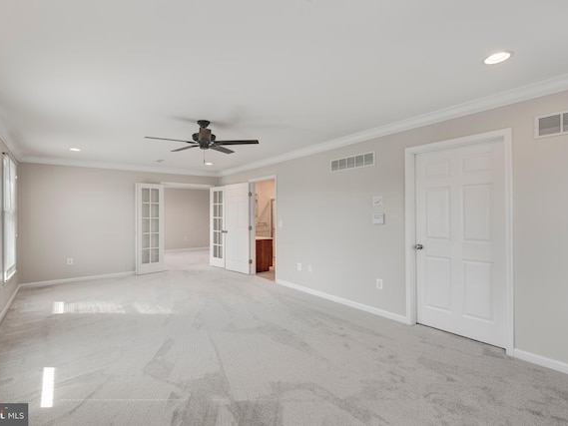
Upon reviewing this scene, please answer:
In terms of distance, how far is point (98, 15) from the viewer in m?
1.71

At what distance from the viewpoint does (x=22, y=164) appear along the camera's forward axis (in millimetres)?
5612

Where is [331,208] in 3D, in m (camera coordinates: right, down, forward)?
(0.75, -0.08, 4.77)

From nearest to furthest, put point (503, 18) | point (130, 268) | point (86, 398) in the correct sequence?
point (503, 18) < point (86, 398) < point (130, 268)

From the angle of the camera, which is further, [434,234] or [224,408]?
[434,234]

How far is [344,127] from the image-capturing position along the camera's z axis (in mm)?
4014

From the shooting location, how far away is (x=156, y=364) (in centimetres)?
270

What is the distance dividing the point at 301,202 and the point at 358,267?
1594 millimetres

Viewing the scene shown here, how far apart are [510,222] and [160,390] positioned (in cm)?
340

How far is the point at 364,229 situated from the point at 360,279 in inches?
28.1

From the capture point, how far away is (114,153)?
550 cm

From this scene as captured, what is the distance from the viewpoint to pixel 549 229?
2.71 m

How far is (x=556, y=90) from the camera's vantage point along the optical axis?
2670 millimetres

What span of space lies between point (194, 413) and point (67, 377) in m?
1.27

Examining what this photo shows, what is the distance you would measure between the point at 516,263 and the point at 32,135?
6.09 m

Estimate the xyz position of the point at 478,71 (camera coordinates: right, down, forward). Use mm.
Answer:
(1572, -1146, 2483)

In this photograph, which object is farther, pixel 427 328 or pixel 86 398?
pixel 427 328

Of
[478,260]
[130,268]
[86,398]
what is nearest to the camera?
[86,398]

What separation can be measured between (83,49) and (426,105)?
10.2ft

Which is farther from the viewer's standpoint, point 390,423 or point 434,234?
point 434,234

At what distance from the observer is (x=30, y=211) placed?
5.65 m

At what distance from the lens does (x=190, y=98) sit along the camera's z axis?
9.69ft

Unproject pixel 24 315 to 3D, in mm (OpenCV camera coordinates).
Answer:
(-3457, 1369, 3975)
